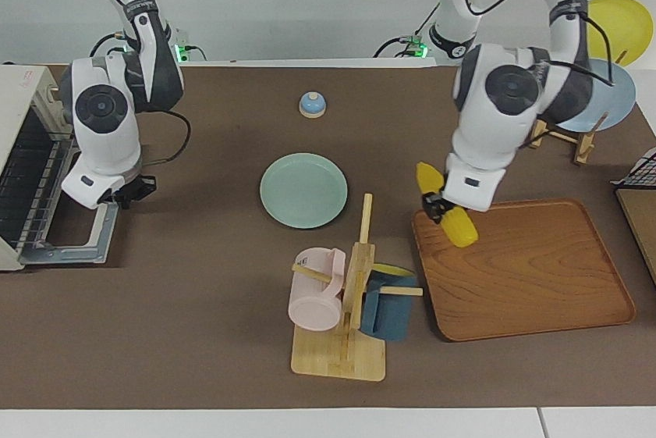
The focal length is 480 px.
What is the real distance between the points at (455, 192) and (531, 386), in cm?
38.8
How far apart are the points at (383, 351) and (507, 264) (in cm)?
30.5
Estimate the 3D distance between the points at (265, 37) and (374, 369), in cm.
144.4
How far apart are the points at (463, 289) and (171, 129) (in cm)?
71.5
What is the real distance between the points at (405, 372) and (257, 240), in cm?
36.0
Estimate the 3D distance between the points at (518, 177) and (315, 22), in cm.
111.9
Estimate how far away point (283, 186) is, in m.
1.030
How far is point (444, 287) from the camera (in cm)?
89.9
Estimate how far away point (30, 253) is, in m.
0.892
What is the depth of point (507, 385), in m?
0.805
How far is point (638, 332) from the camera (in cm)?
86.4
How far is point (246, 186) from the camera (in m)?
1.033
